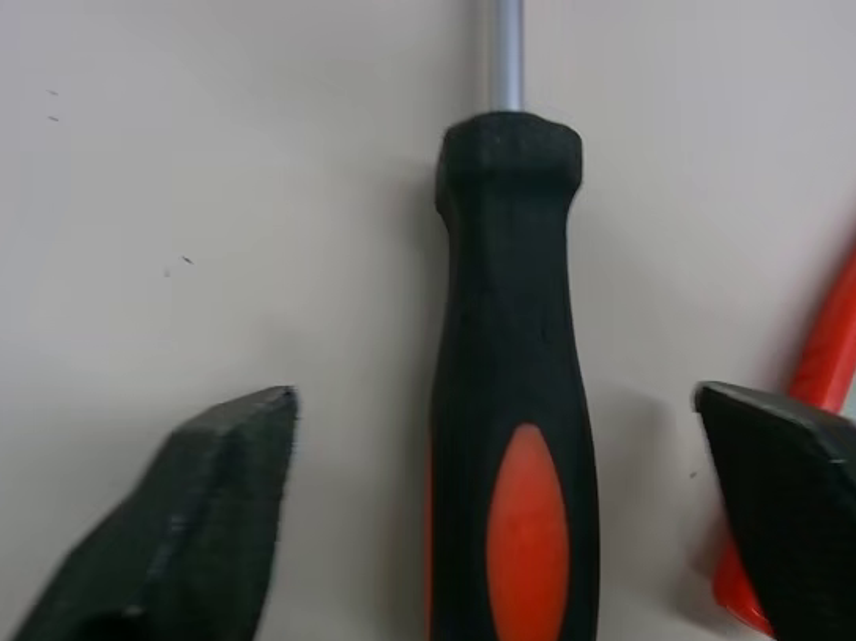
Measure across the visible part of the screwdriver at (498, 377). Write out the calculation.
Actual size ≈ 2.2 cm
Opposite edges: (435, 377), (580, 377)
Apparent size = 580 − 435 = 145 px
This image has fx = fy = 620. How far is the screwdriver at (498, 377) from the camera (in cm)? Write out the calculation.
Depth = focal length × actual size ÷ apparent size = 620 × 2.2 ÷ 145 = 9.4 cm
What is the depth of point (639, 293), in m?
0.110
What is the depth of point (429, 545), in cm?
9.2
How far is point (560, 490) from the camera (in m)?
0.088
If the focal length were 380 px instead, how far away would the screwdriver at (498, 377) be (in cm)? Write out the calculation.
Depth = focal length × actual size ÷ apparent size = 380 × 2.2 ÷ 145 = 5.8 cm
